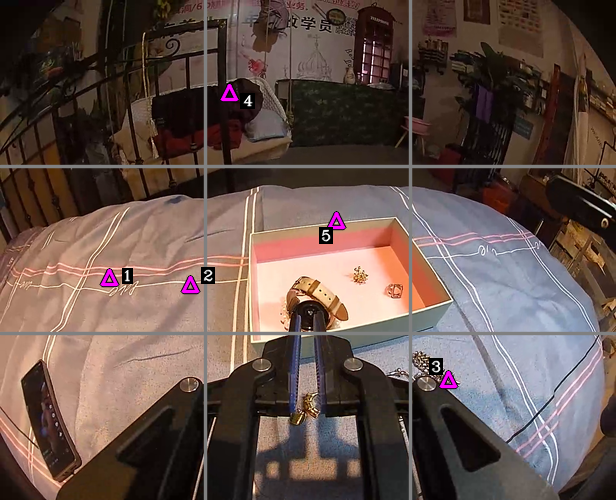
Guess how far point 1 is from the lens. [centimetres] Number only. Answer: 27.7
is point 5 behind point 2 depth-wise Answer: Yes.
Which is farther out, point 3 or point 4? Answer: point 4
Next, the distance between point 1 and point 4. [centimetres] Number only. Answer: 157.9
